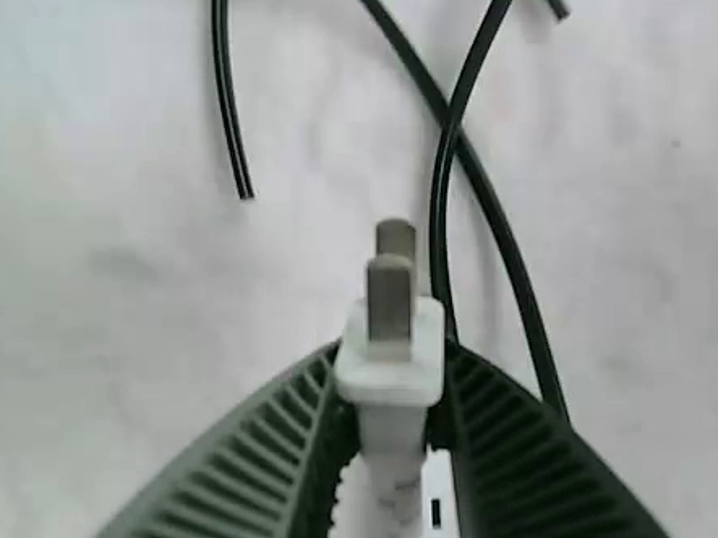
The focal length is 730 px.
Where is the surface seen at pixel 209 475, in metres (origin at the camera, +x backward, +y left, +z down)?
(-0.096, 0.019, 0.026)

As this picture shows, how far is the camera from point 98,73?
197mm

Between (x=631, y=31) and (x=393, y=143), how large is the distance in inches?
2.78

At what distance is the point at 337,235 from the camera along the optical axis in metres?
0.197

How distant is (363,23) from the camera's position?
0.193m

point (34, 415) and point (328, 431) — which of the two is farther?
point (34, 415)

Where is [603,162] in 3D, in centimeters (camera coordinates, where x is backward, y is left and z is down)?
(-19.1, -6.6, -2.9)

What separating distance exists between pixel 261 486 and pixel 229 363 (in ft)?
0.355

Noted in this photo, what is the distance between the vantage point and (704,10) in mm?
186

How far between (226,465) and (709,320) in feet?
0.479

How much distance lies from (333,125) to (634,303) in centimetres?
9.4

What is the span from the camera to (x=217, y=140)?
0.648 feet

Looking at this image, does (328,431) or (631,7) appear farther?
(631,7)

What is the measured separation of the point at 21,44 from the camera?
0.652ft

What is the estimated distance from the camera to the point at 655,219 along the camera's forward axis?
0.191m

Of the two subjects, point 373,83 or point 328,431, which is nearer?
point 328,431

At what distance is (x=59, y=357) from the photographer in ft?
0.670

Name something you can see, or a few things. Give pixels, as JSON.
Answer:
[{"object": "small white two-prong plug", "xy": [386, 315]}]
